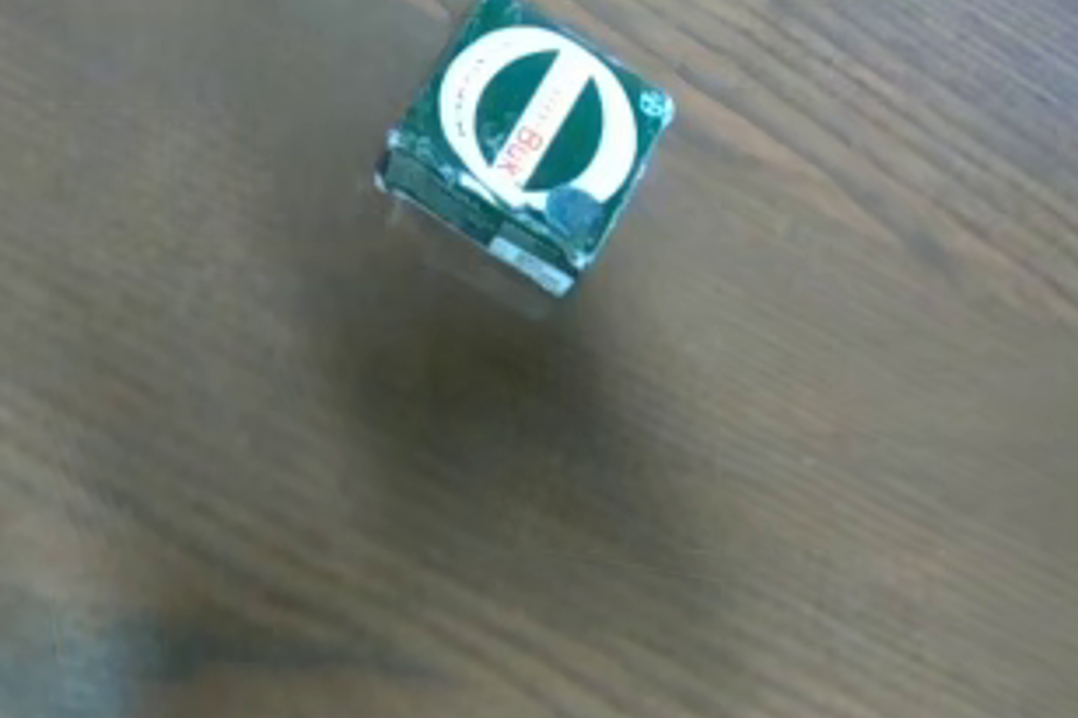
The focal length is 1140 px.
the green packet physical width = 60mm
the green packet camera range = 300mm
